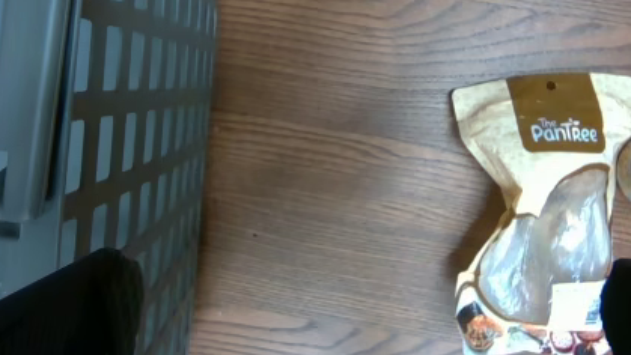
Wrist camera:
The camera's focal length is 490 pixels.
> What's the planar correction from the current tool axis to the grey basket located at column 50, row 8?
Left 0.085 m / up 0.038 m.
> What forward distance along the gripper's axis separates the fingertips from the grey basket?
0.058 m.
